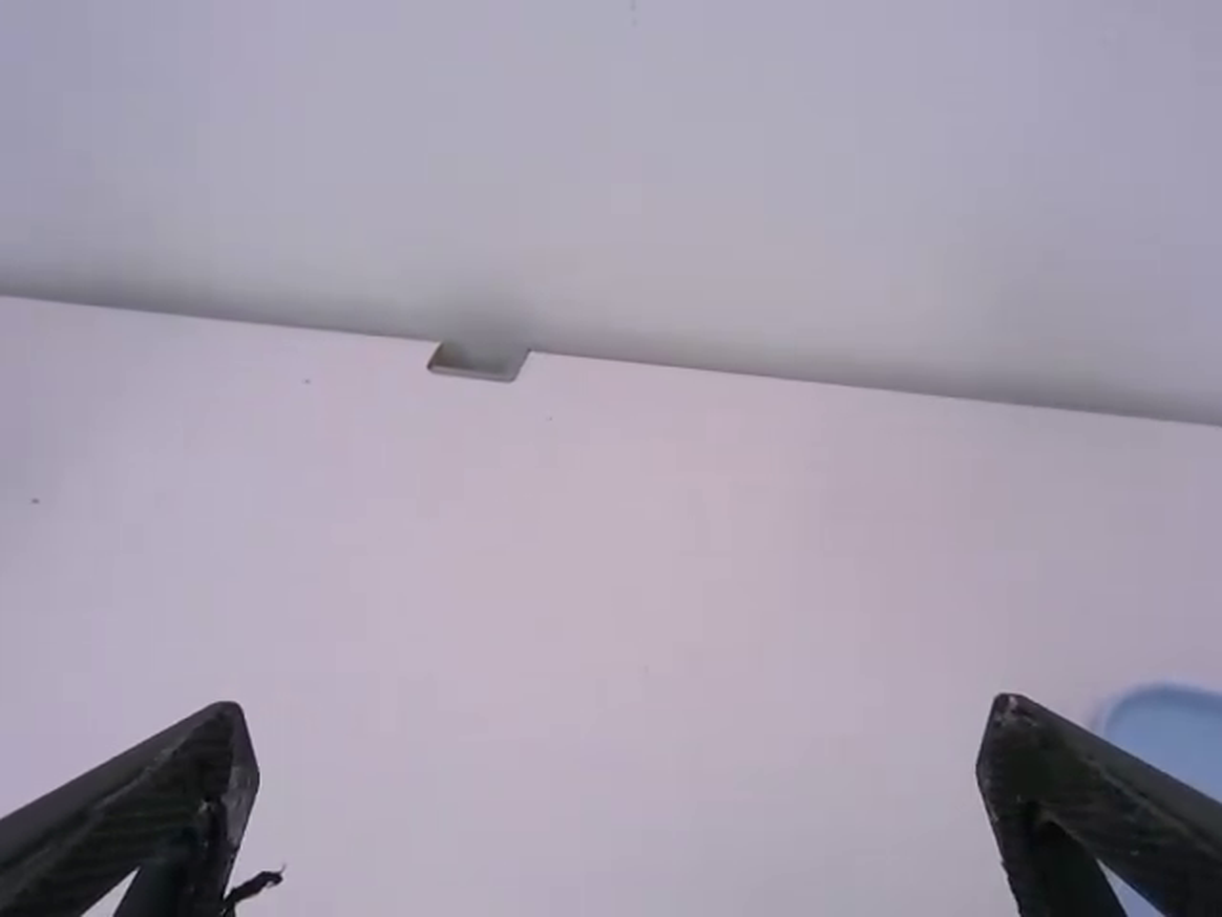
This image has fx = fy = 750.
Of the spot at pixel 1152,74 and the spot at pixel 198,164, the spot at pixel 198,164 is lower.
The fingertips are 22.7 cm off the table.
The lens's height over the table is 32.0 cm.
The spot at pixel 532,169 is 11.7 cm above the table.
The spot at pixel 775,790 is 0.0 cm above the table.
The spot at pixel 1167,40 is 18.7 cm above the table.
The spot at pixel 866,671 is 0.0 cm above the table.
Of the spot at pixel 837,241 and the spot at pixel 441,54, the spot at pixel 441,54 is higher.
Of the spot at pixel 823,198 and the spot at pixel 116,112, the spot at pixel 823,198 is lower.
